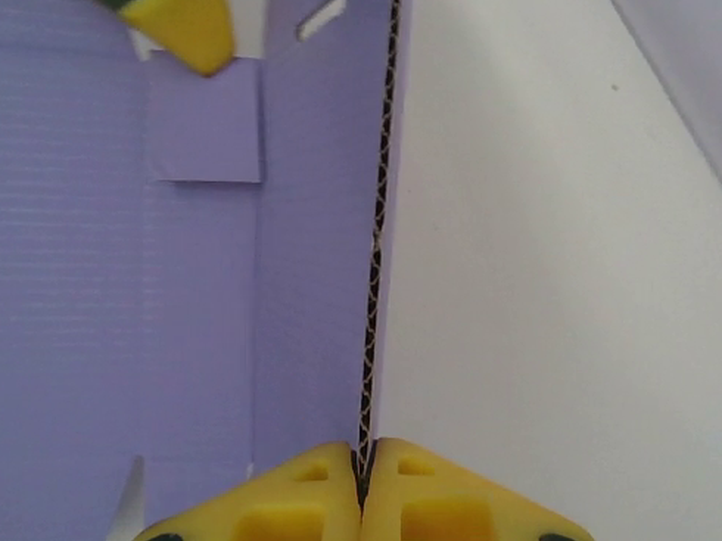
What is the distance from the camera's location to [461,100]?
0.366 meters

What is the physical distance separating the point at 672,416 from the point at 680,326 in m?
0.059

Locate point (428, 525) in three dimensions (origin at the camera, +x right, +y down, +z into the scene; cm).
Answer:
(0.8, 3.2, 7.3)

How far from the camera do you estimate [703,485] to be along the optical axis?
332 mm

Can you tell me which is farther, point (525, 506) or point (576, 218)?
point (576, 218)

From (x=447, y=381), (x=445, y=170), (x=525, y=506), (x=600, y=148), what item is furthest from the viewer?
(x=600, y=148)

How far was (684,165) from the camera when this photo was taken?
16.53 inches

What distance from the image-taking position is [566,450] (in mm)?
310

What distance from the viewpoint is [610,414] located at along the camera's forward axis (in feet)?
1.073

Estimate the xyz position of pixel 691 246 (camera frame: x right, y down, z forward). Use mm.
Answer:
(227, -16, 394)

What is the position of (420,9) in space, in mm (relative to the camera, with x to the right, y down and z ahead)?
(40, -175, 380)

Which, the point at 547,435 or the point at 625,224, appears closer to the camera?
the point at 547,435

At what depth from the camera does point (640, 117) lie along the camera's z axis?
0.421 metres

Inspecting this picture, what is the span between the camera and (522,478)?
29.6cm

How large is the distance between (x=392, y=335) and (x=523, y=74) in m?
0.215

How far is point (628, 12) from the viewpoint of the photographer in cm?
45.9

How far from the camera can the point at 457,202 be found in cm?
34.0

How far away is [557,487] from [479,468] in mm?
46

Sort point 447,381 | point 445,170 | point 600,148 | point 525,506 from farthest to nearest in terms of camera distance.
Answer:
1. point 600,148
2. point 445,170
3. point 447,381
4. point 525,506

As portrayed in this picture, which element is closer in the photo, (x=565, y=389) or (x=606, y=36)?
(x=565, y=389)

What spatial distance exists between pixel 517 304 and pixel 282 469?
26.9 cm

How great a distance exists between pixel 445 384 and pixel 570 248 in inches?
4.99

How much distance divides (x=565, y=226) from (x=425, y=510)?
318mm
